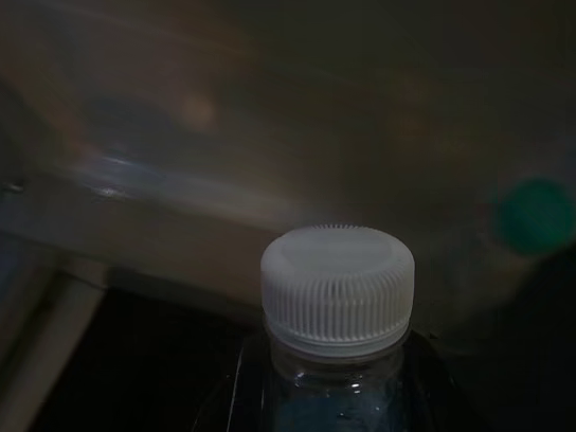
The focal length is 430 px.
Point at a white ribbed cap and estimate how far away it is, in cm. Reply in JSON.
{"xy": [338, 283], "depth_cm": 6.8}
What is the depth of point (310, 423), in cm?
7.4
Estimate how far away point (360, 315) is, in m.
0.069
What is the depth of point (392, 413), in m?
0.075
